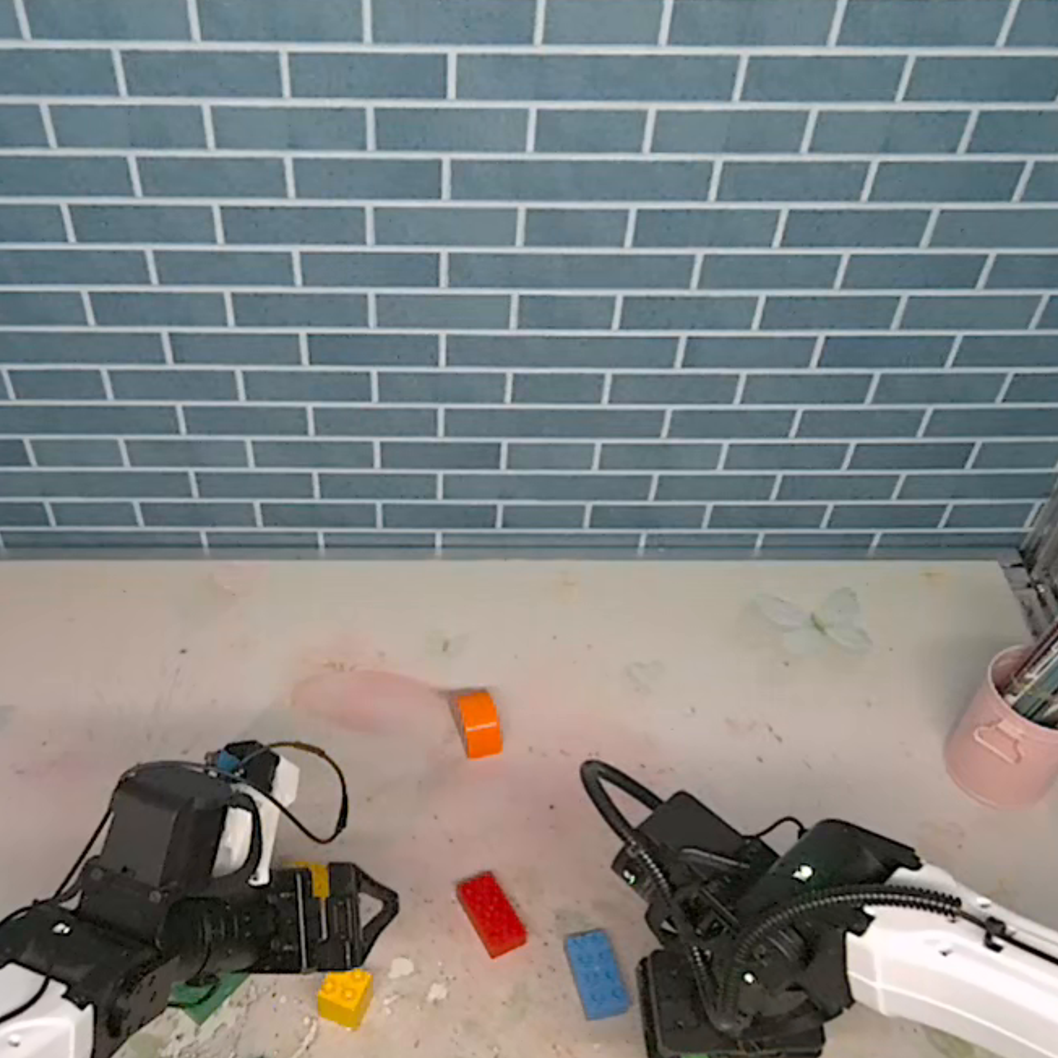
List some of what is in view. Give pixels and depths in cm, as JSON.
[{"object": "orange half-round lego", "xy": [477, 729], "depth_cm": 107.3}, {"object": "yellow square lego", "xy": [343, 1000], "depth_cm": 89.4}, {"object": "pink pen cup", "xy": [997, 752], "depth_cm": 99.8}, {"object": "green long lego", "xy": [205, 1003], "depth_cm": 92.0}, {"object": "red long lego brick", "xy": [490, 911], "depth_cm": 96.2}]
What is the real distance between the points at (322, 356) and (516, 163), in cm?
24.4
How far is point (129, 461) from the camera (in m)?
1.184
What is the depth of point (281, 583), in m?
1.232
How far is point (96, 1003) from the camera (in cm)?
58.2
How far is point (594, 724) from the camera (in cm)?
109.9
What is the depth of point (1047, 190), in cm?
97.2
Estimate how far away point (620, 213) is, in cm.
97.7
